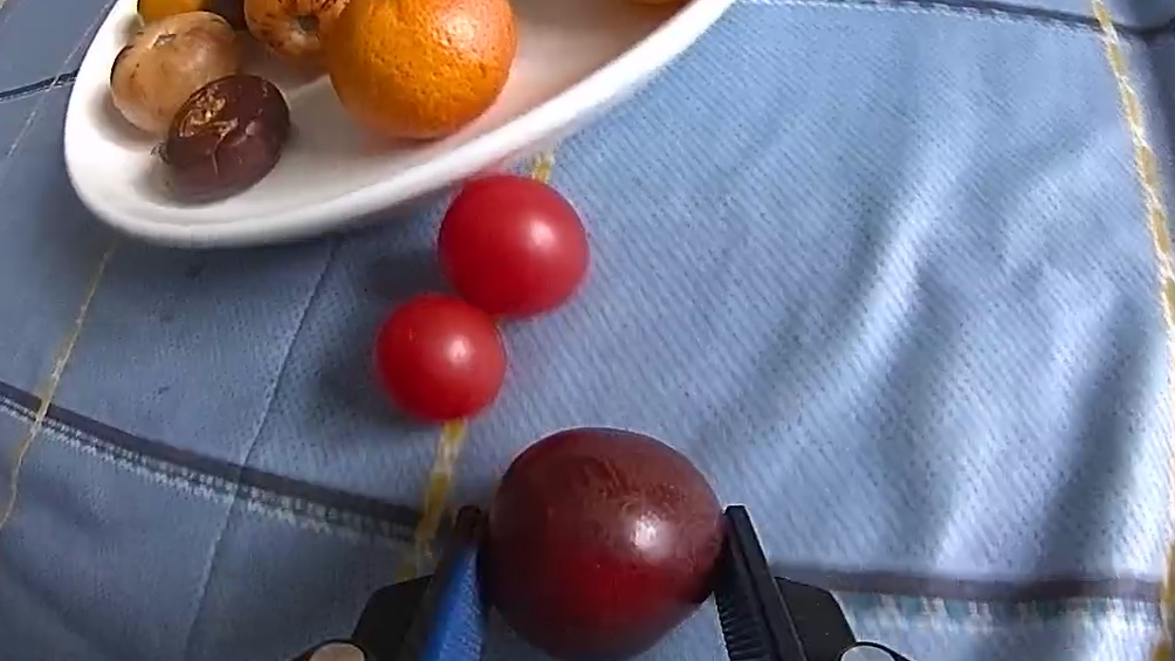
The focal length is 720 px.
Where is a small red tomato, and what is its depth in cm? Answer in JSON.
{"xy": [514, 247], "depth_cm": 13.8}
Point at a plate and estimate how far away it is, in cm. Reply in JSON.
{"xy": [591, 46], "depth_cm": 18.1}
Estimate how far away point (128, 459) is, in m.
0.17
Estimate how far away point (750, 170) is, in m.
0.16
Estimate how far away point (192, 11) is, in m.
0.20
